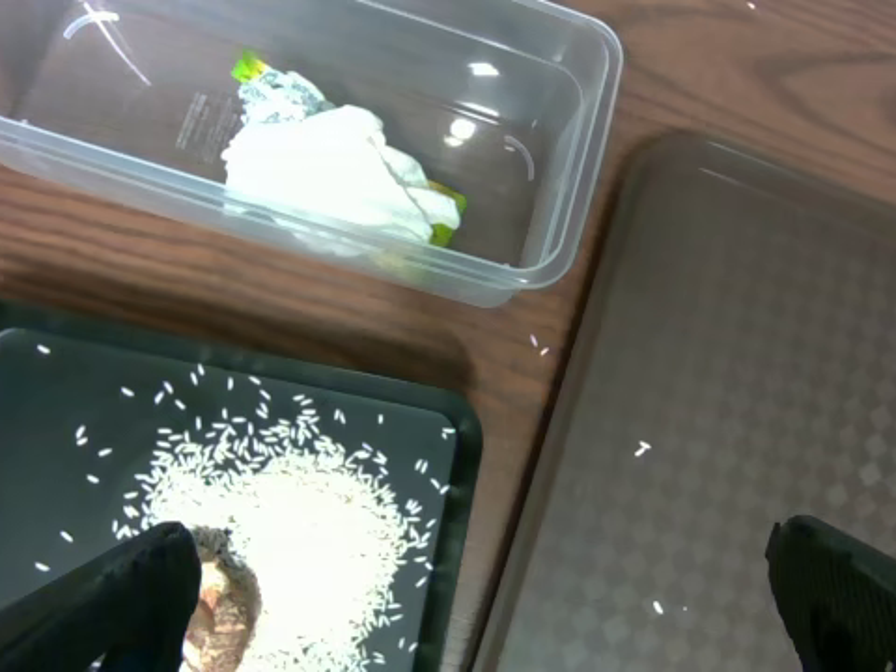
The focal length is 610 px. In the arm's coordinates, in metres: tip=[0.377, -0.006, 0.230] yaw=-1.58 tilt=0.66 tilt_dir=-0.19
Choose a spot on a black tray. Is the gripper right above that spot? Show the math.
Black tray: at (6, 372)
Going straight down, the gripper lands at: (421, 483)
Gap right in the picture: about -0.216 m
Gap up in the picture: about 0.054 m
Picture right, in the arm's axes = (cos(yaw), sin(yaw)) = (cos(-1.58), sin(-1.58)) = (-0.009, -1.000)
Picture up, in the arm's axes = (-sin(yaw), cos(yaw)) = (1.000, -0.009)
Move = gap right * picture right + gap up * picture up = -0.216 * (-0.009, -1.000) + 0.054 * (1.000, -0.009) = (0.056, 0.216) m
Target = tip + move = (0.377, -0.006) + (0.056, 0.216) = (0.433, 0.210) m
Distance to move = sqrt(0.056^2 + 0.216^2) = 0.223 m
Lined up (within 0.02 m)? 0.223 >= 0.02, so no
